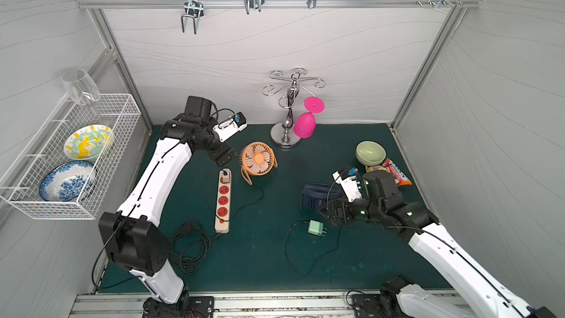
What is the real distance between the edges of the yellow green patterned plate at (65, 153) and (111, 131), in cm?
11.9
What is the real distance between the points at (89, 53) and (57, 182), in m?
0.460
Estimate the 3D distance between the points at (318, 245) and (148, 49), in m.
0.940
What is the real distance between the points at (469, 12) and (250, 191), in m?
0.962
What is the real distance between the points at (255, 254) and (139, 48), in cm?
85.2
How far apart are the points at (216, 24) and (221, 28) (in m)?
0.021
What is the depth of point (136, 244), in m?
0.444
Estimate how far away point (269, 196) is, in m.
1.006
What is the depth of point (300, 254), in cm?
86.6
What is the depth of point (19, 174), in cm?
58.1
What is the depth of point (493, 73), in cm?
75.6
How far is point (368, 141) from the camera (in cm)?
109.6
